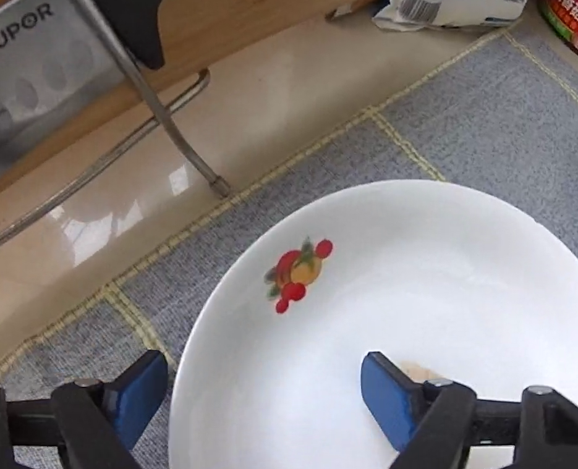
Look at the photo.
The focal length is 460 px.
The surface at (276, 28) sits 6.8 inches from the camera.
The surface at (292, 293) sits 6.0 inches from the camera.
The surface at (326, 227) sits 6.0 inches from the camera.
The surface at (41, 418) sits 3.3 inches from the camera.
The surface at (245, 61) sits 9.2 inches from the camera.
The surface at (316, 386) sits 6.0 inches from the camera.
